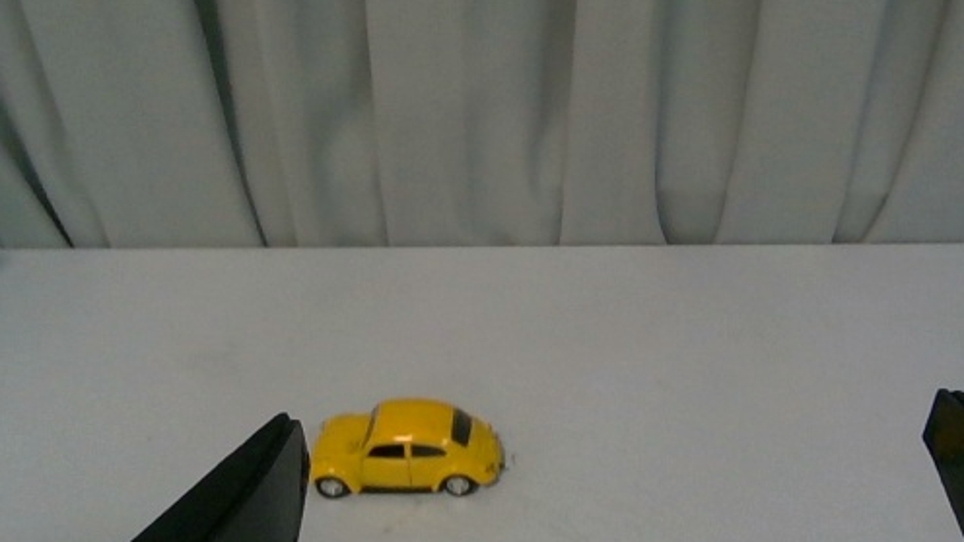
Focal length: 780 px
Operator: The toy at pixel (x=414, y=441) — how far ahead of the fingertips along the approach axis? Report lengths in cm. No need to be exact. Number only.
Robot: 20
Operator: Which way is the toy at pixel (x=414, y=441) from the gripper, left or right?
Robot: left
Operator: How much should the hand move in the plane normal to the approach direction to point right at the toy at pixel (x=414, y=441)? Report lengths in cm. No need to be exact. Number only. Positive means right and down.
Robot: (-6, 20)
